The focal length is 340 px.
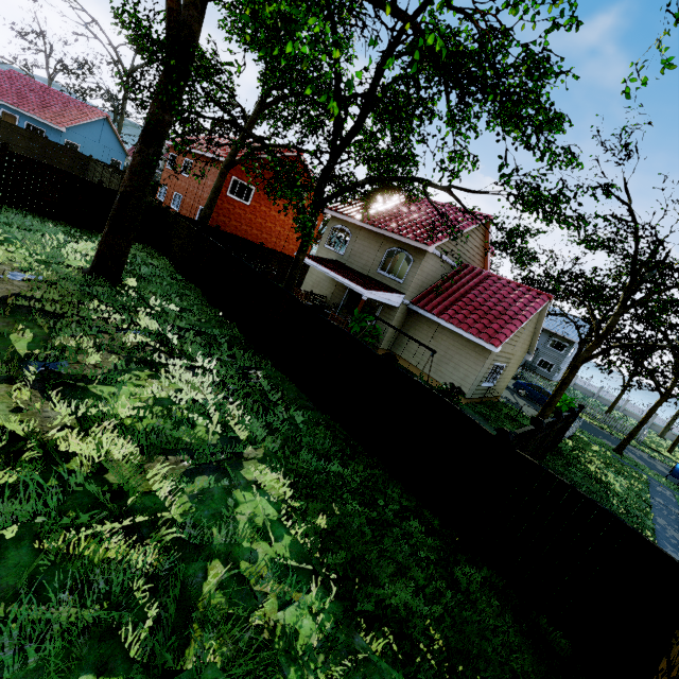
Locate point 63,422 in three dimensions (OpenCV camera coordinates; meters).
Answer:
(-4.50, 1.35, 5.52)

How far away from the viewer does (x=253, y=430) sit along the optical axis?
7.38m

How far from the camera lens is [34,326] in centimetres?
764

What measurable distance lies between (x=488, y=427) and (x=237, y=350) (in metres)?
11.3

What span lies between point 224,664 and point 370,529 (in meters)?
3.28

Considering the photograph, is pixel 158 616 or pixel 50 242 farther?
pixel 50 242

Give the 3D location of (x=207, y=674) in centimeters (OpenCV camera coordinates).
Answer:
(-132, 335, 340)

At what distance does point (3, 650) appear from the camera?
299 centimetres

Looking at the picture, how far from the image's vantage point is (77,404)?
5965 millimetres

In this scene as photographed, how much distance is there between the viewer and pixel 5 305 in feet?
26.0

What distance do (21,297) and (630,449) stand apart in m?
37.3

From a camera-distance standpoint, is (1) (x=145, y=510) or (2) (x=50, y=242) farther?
(2) (x=50, y=242)

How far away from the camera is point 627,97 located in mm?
10102

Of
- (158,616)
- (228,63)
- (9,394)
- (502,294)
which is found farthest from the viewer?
(502,294)

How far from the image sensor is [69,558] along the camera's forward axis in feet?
12.5

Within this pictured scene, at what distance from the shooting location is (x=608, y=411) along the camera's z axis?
1431 inches

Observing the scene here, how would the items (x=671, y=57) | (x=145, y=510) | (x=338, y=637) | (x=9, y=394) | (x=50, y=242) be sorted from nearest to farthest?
(x=338, y=637)
(x=145, y=510)
(x=9, y=394)
(x=671, y=57)
(x=50, y=242)

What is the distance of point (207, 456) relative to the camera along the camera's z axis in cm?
607

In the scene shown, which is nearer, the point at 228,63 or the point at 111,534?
the point at 111,534

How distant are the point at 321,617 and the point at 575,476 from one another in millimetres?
13832

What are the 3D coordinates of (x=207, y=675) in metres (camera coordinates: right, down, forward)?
(-1.32, 3.35, 3.39)

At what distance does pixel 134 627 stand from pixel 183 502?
5.55 ft

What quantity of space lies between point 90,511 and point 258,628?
8.49ft
